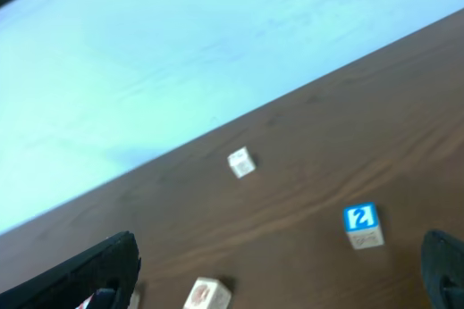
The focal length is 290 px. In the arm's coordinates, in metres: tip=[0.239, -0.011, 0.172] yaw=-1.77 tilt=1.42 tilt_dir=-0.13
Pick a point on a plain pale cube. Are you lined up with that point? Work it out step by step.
Plain pale cube: at (209, 294)
Where the gripper would land if it went straight down: below the image
Error right in the image ≈ -0.143 m
Error up in the image ≈ 0.093 m
Image right, in the arm's axes = (cos(yaw), sin(yaw)) = (cos(-1.77), sin(-1.77)) = (-0.198, -0.980)
Image up, in the arm's axes = (-sin(yaw), cos(yaw)) = (0.980, -0.198)
Move = error right * image right + error up * image up = -0.143 * (-0.198, -0.980) + 0.093 * (0.980, -0.198) = (0.119, 0.122) m
New position = tip + move = (0.239, -0.011) + (0.119, 0.122) = (0.358, 0.111) m
Distance to move = sqrt(0.119^2 + 0.122^2) = 0.170 m
Lined up (within 0.02 m)? 0.170 >= 0.02, so no
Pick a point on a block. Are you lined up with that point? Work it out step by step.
Block: at (360, 214)
Where the gripper would land if it went straight down: below the image
Error right in the image ≈ 0.018 m
Error up in the image ≈ 0.136 m
Image right, in the arm's axes = (cos(yaw), sin(yaw)) = (cos(-1.77), sin(-1.77)) = (-0.198, -0.980)
Image up, in the arm's axes = (-sin(yaw), cos(yaw)) = (0.980, -0.198)
Move = error right * image right + error up * image up = 0.018 * (-0.198, -0.980) + 0.136 * (0.980, -0.198) = (0.130, -0.045) m
New position = tip + move = (0.239, -0.011) + (0.130, -0.045) = (0.369, -0.056) m
Distance to move = sqrt(0.130^2 + (-0.045)^2) = 0.138 m
Lined up (within 0.02 m)? 0.138 >= 0.02, so no
